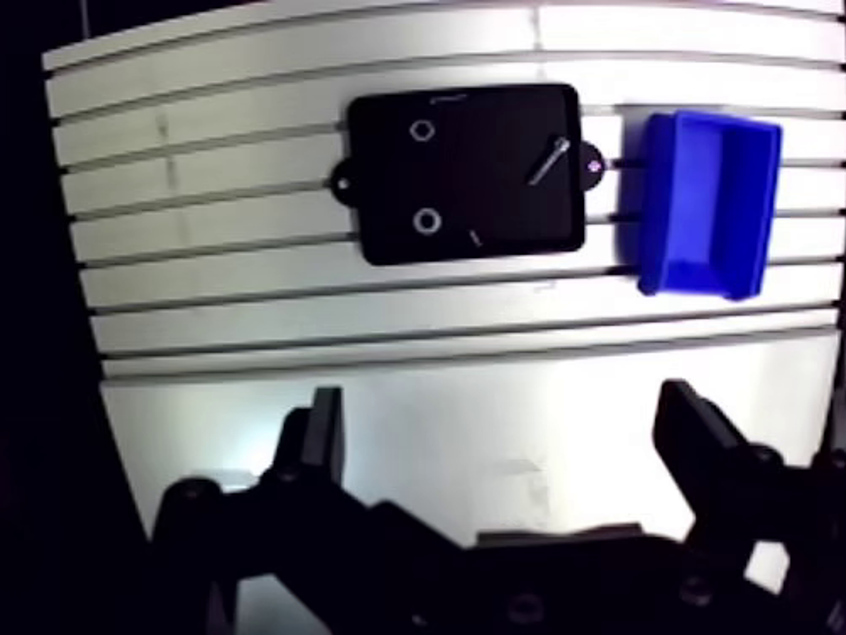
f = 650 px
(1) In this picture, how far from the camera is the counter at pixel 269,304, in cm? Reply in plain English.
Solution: The counter at pixel 269,304 appears at a camera distance of 61.1 centimetres.
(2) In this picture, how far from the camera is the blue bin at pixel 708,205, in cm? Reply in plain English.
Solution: The blue bin at pixel 708,205 appears at a camera distance of 54.9 centimetres.
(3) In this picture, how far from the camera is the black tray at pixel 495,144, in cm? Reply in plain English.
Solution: The black tray at pixel 495,144 appears at a camera distance of 54.0 centimetres.
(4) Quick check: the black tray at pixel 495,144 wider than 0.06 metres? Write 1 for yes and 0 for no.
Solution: 1
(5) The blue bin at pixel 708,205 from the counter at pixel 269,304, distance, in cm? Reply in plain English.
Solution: The estimated distance from the counter at pixel 269,304 to the blue bin at pixel 708,205 is 42.9 centimetres.
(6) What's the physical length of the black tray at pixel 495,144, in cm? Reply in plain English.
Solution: Judging from the image, the black tray at pixel 495,144 is about 24.4 centimetres long.
